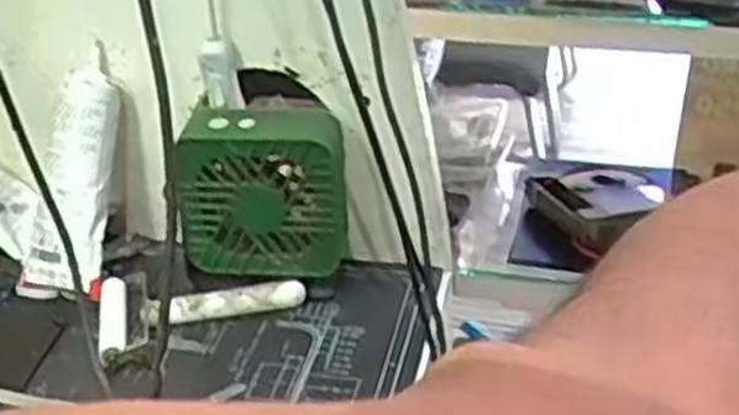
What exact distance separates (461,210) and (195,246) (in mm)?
534

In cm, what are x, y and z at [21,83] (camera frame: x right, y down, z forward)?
(-22.8, -8.1, 63.5)

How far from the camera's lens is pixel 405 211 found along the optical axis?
54.8cm

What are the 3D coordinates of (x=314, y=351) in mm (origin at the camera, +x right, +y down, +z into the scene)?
(-31, 82, 558)

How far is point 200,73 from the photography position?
58.6 centimetres

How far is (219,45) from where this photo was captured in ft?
1.858

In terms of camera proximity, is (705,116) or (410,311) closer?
(410,311)

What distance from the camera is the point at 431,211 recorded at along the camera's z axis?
0.607 m

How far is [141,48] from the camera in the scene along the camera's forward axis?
58.7 centimetres

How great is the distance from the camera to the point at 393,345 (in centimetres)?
54.7

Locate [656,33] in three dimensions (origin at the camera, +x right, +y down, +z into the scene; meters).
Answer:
(0.225, -0.136, 0.774)

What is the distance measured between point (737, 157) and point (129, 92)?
82.7 cm

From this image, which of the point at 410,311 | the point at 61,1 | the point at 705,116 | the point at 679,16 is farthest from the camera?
the point at 705,116

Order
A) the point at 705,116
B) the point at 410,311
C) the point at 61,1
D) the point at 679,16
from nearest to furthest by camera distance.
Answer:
the point at 410,311, the point at 61,1, the point at 679,16, the point at 705,116

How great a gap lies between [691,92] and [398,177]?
2.019ft

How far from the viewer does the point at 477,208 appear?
112.9 cm

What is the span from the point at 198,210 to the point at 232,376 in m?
0.105

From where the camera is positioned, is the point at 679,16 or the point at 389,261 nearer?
the point at 389,261

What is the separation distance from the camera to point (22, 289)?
1.994 feet

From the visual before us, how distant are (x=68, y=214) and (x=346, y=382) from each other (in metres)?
0.202

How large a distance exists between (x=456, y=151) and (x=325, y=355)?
0.543 m

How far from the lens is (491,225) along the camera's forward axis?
3.806ft
